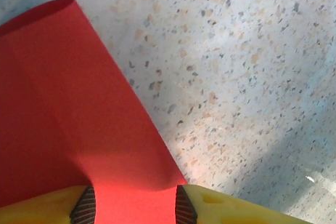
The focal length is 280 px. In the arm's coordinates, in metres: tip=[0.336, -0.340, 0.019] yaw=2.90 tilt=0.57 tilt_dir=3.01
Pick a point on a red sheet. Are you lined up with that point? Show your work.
Red sheet: pixel (42, 130)
Going straight down, the gripper lands at: (125, 189)
Offset right in the image ≈ -0.024 m
Offset up in the image ≈ 0.031 m
Image right, in the arm's axes = (cos(yaw), sin(yaw)) = (cos(2.90), sin(2.90)) = (-0.971, 0.239)
Image up, in the arm's axes = (-sin(yaw), cos(yaw)) = (-0.239, -0.971)
Move = offset right × image right + offset up × image up = -0.024 × (-0.971, 0.239) + 0.031 × (-0.239, -0.971) = (0.016, -0.036) m
New position = tip + move = (0.336, -0.340) + (0.016, -0.036) = (0.352, -0.376) m
Length of the move = √(0.016² + (-0.036)²) = 0.039 m
Lined up (within 0.02 m)? 0.039 ≥ 0.02, so no
